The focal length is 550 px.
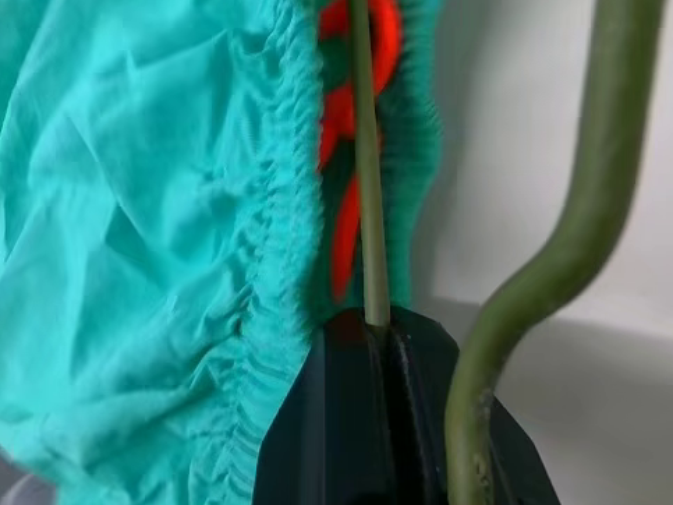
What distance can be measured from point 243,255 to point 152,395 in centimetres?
4.1

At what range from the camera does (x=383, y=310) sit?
3.29 inches

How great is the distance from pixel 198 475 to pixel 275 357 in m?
0.038

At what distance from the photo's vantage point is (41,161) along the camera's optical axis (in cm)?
16.2

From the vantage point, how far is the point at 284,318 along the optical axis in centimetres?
9.4

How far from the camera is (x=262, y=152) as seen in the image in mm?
100

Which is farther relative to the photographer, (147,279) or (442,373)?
(147,279)

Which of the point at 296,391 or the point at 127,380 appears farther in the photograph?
the point at 127,380

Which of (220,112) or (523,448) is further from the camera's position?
(220,112)

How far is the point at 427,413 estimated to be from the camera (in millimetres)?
66

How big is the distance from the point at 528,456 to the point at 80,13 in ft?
0.510

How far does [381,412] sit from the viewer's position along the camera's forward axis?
6.6cm

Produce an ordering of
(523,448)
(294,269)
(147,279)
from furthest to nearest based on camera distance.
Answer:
(147,279)
(294,269)
(523,448)

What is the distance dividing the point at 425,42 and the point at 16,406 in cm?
15.1

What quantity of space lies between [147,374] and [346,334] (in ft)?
0.207

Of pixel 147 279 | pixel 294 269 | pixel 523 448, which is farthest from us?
pixel 147 279

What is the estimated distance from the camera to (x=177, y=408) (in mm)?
119

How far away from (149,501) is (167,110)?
0.088m

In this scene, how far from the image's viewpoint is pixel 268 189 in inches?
3.87

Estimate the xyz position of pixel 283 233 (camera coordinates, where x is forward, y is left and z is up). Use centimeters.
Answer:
(9.3, 0.9, 0.3)

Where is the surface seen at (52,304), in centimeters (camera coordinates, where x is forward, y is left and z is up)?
(15.6, 8.2, -1.5)

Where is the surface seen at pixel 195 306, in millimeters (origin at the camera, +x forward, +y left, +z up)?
(114, 29, -11)

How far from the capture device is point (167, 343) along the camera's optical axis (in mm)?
115
